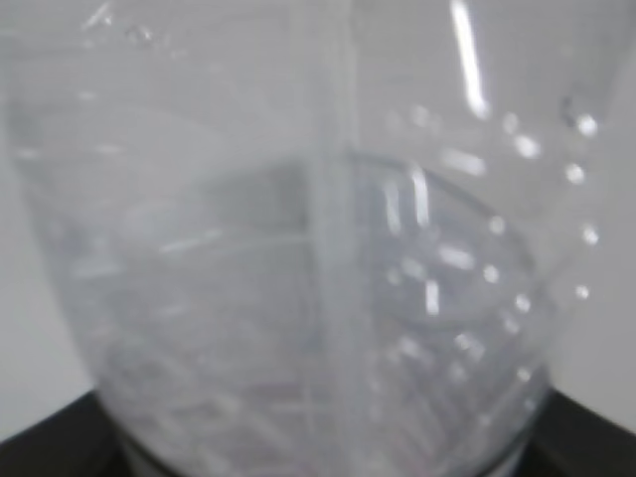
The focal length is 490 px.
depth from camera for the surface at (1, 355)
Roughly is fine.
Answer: About 30 cm
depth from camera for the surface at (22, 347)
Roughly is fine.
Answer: About 32 cm
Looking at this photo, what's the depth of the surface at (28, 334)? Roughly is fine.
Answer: About 33 cm
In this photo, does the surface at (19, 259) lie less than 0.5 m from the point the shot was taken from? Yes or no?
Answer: Yes
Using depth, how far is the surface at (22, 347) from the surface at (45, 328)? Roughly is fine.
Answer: About 3 cm
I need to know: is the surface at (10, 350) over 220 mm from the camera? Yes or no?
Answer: Yes
